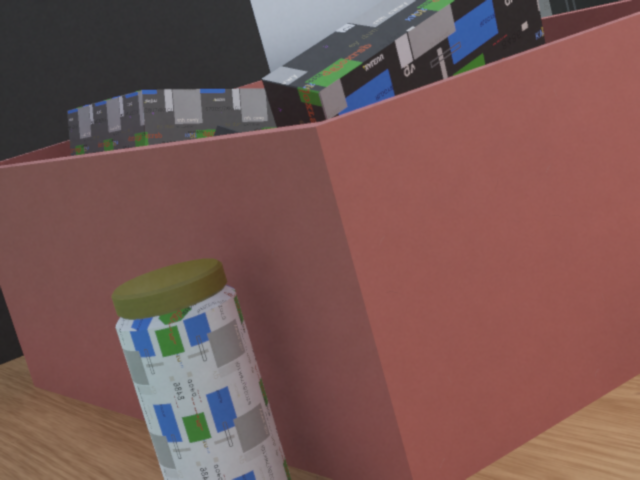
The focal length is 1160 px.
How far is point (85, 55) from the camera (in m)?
1.320
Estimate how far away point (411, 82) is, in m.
0.794
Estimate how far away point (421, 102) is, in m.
0.643
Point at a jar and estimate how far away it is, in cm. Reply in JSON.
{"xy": [197, 375], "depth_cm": 65.4}
